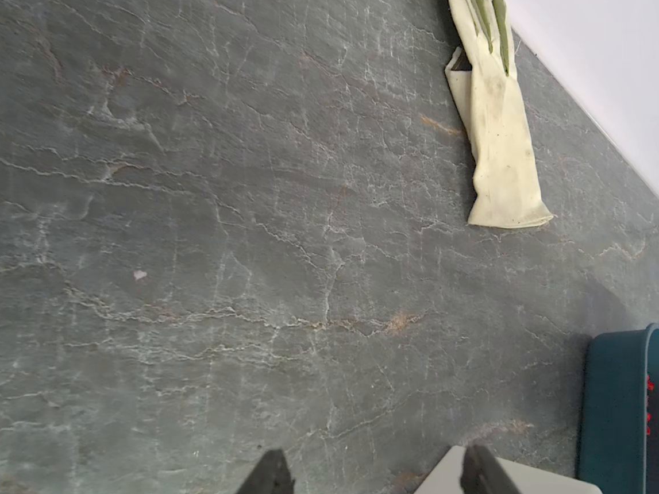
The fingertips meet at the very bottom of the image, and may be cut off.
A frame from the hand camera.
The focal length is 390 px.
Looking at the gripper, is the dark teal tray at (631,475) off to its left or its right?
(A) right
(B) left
A
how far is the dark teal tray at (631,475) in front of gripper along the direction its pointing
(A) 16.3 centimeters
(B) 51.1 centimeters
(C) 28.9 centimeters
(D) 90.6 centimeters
A
